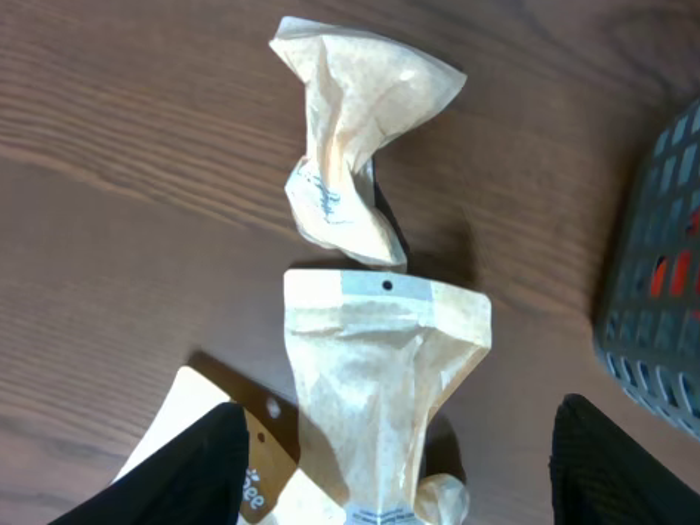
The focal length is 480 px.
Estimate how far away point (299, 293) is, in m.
0.363
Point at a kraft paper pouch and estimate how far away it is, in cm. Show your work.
Pixel: (378, 86)
Endpoints: (310, 240), (375, 35)
Size in pixels = √((375 − 310)² + (240 − 35)²) = 215 px
Actual size ≈ 15.7 cm
Depth = focal length × actual size ÷ size in pixels = 480 × 15.7 ÷ 215 = 35.1 cm
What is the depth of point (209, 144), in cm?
38.1
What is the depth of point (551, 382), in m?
0.375
